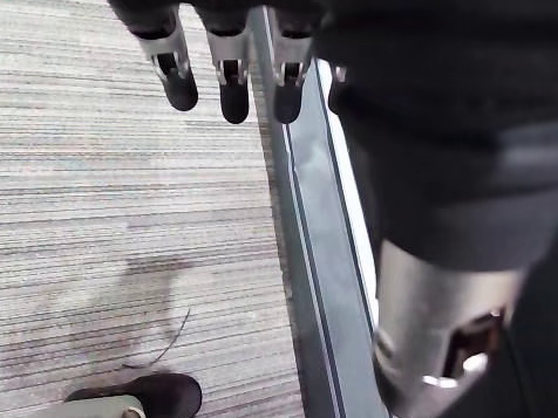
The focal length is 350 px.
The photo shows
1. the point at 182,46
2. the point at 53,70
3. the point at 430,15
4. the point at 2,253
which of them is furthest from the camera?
the point at 53,70

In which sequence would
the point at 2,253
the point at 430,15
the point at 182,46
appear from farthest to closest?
the point at 2,253 > the point at 182,46 > the point at 430,15

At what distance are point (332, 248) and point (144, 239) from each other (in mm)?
297

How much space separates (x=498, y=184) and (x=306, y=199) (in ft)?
1.536

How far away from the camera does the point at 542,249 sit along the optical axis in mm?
76

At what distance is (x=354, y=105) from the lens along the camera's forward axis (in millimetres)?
72

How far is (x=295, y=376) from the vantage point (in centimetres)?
57.6

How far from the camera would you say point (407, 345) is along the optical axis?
0.326ft

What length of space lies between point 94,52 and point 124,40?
0.062 meters

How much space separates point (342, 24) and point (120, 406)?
408 mm

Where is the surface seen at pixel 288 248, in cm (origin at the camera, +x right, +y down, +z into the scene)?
(1.8, 6.8, 60.7)

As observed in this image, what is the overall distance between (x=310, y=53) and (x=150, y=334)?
506mm

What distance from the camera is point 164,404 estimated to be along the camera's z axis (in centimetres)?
48.1

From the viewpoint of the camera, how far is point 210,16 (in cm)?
12.1

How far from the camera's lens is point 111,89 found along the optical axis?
0.632 m

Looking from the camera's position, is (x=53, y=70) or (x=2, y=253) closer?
(x=2, y=253)

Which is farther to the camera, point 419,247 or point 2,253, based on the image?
point 2,253

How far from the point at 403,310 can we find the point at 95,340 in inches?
21.01

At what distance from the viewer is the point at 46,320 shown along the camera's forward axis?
50.0 cm

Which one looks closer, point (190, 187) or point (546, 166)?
point (546, 166)

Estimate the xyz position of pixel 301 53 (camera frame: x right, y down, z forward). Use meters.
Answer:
(0.009, -0.062, 0.141)

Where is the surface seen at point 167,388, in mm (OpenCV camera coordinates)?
(-153, 247, 497)

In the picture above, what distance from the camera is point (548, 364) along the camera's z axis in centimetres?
53.4
